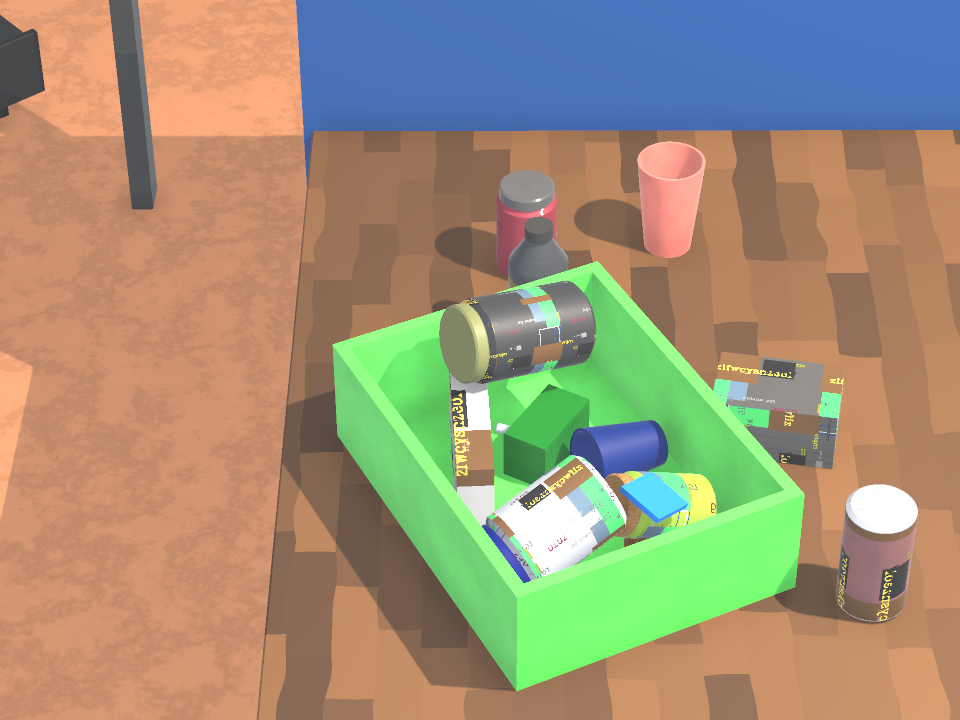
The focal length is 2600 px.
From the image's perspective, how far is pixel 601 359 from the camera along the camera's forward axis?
2.72 metres

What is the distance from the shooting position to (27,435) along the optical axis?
3.58 m

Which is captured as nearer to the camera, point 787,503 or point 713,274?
point 787,503

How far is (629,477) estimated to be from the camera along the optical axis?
246.4 cm

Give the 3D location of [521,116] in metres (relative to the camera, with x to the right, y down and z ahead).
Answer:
(0.049, -0.287, 3.068)

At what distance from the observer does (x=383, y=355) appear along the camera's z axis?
2.60 m

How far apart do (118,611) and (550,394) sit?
91.8 centimetres

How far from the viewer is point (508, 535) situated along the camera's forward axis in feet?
7.83

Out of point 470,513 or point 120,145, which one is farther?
point 120,145

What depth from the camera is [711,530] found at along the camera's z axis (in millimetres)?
2377

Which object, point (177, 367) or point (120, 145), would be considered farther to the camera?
point (120, 145)

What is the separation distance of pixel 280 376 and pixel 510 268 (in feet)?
3.35

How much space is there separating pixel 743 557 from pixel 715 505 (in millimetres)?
85

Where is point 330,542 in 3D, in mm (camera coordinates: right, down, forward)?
(-146, 178, 2536)

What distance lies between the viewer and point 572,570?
2333mm

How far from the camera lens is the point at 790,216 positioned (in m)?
2.95

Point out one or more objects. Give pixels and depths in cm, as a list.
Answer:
- block [543, 433]: 257.4 cm
- tile [653, 497]: 243.7 cm

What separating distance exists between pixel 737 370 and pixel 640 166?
310 millimetres
